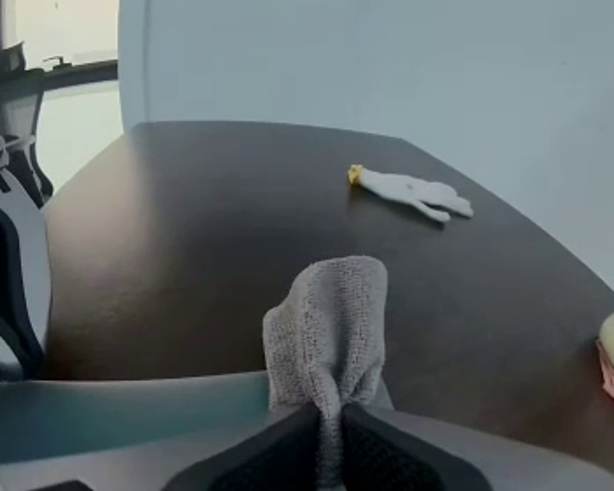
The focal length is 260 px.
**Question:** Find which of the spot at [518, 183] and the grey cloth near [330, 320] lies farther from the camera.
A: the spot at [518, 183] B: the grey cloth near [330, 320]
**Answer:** A: the spot at [518, 183]

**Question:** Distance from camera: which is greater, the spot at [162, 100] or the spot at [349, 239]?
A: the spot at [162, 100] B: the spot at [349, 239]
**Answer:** A: the spot at [162, 100]

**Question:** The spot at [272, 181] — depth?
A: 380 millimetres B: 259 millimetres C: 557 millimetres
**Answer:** A: 380 millimetres

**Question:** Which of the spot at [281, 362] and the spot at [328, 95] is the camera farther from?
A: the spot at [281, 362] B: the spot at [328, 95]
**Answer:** B: the spot at [328, 95]

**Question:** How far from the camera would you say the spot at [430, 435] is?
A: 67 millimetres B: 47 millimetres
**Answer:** A: 67 millimetres

